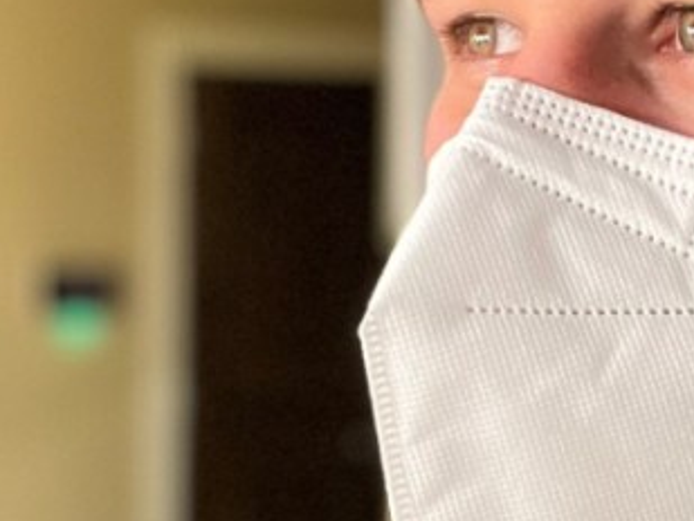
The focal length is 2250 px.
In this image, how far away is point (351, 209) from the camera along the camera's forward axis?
608 centimetres

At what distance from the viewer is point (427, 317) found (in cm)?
82

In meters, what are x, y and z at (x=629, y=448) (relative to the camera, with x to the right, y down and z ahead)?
(0.10, 0.07, 0.82)

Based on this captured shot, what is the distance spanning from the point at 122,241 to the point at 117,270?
7 centimetres

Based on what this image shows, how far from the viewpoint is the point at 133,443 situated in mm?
5821

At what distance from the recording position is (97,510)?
5788 mm

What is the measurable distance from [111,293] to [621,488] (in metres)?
4.93

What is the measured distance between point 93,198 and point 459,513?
4.93 m

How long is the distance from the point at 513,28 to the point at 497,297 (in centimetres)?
15

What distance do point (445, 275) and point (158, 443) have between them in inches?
198

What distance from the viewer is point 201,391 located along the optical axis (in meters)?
5.91

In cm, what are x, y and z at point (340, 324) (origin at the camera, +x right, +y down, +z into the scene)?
(-2, 17, 606)

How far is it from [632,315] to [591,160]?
0.06m

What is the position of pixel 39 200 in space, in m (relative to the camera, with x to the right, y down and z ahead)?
(-0.74, -0.14, 5.65)

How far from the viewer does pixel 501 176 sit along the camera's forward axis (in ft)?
2.76

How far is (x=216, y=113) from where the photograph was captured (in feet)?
19.4

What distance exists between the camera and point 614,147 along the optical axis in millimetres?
847

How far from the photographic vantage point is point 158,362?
5.79m
